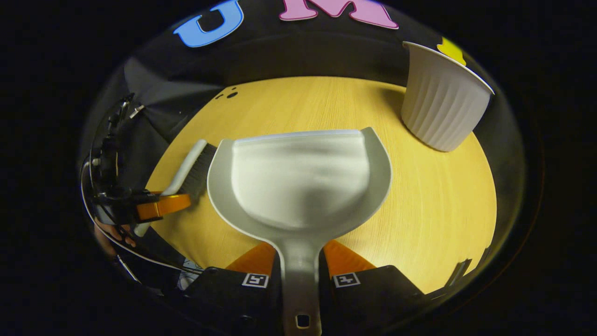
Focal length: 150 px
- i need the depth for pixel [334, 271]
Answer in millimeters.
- 77 mm
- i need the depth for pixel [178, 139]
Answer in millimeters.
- 377 mm
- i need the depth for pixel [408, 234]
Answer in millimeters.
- 157 mm
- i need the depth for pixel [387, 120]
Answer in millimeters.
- 281 mm
